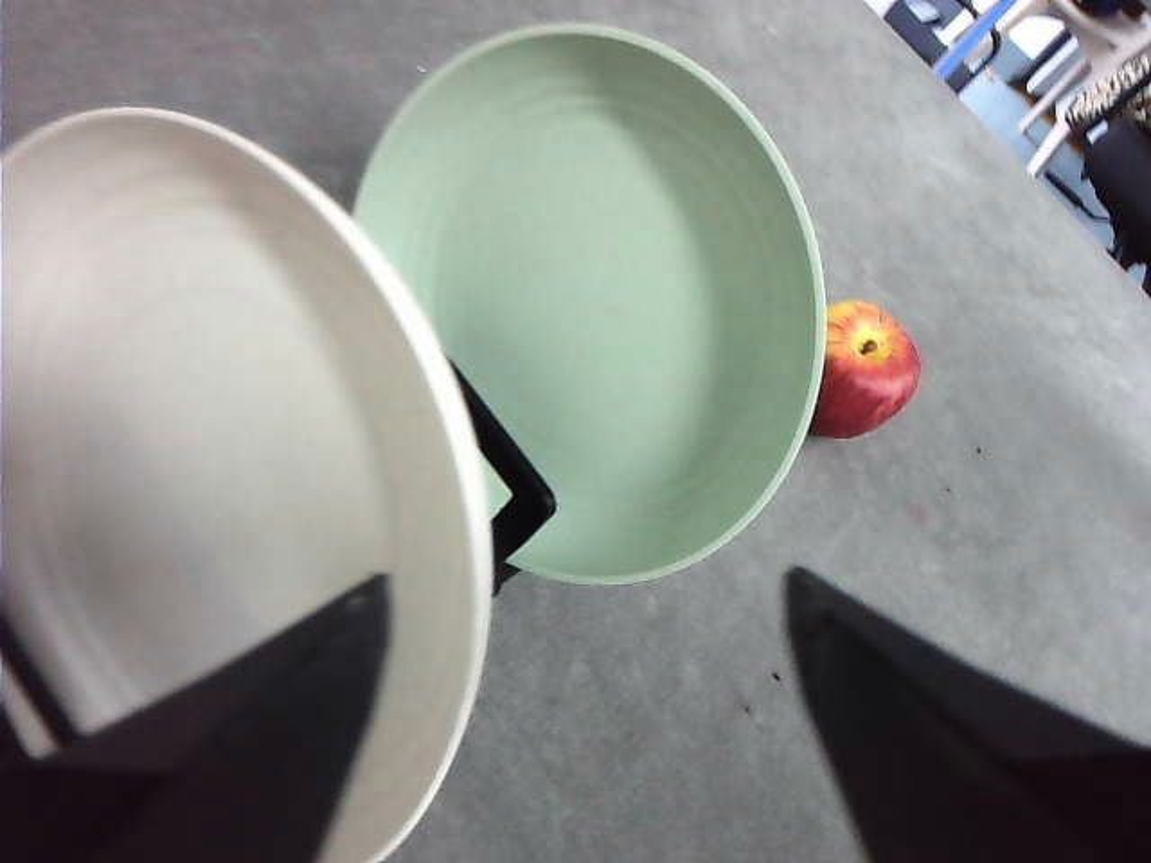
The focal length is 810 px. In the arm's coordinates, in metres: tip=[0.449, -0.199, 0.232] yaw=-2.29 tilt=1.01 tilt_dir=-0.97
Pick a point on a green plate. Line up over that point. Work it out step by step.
Green plate: pixel (594, 290)
Going straight down, the gripper lands at: (366, 840)
Offset right in the image ≈ 0.039 m
Offset up in the image ≈ 0.170 m
Image right, in the arm's axes = (cos(yaw), sin(yaw)) = (cos(-2.29), sin(-2.29)) = (-0.659, -0.752)
Image up, in the arm's axes = (-sin(yaw), cos(yaw)) = (0.752, -0.659)
Move = offset right × image right + offset up × image up = 0.039 × (-0.659, -0.752) + 0.170 × (0.752, -0.659) = (0.102, -0.141) m
Goal = tip + move = (0.449, -0.199) + (0.102, -0.141) = (0.551, -0.340) m
Distance to move = √(0.102² + (-0.141)²) = 0.174 m
Lined up already (within 0.02 m)? 0.174 ≥ 0.02, so no
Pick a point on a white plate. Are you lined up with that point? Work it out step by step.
White plate: pixel (200, 452)
Going straight down, the gripper lands at: (366, 840)
Offset right in the image ≈ -0.074 m
Offset up in the image ≈ 0.080 m
Image right, in the arm's axes = (cos(yaw), sin(yaw)) = (cos(-2.29), sin(-2.29)) = (-0.659, -0.752)
Image up, in the arm's axes = (-sin(yaw), cos(yaw)) = (0.752, -0.659)
Move = offset right × image right + offset up × image up = -0.074 × (-0.659, -0.752) + 0.080 × (0.752, -0.659) = (0.109, 0.003) m
Goal = tip + move = (0.449, -0.199) + (0.109, 0.003) = (0.558, -0.196) m
Distance to move = √(0.109² + 0.003²) = 0.109 m
Lined up (within 0.02 m)? 0.109 ≥ 0.02, so no
